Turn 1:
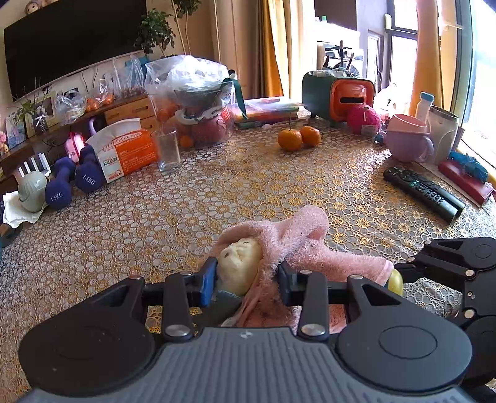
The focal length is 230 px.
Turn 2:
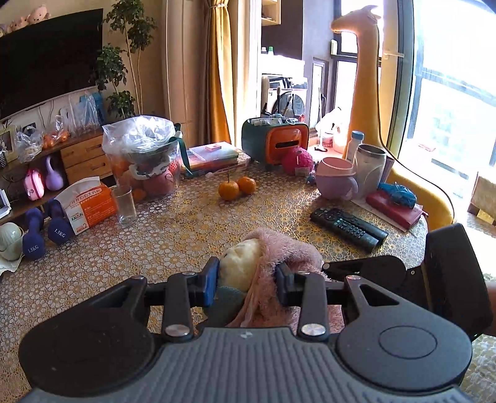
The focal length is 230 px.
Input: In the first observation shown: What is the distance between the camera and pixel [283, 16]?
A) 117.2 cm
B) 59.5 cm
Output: A)
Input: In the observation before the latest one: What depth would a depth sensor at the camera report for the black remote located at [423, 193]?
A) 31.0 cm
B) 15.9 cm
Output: A)
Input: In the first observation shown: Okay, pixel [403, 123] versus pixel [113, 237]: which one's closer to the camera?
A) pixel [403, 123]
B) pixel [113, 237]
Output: B)
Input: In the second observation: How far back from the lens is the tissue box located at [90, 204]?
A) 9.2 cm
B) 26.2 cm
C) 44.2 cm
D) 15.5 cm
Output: C)
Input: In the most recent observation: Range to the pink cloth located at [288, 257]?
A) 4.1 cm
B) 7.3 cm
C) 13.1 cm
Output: C)
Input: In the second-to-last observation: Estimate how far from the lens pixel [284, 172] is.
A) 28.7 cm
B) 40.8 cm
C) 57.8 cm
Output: B)
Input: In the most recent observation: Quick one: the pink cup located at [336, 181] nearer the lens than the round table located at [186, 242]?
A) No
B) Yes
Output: A)
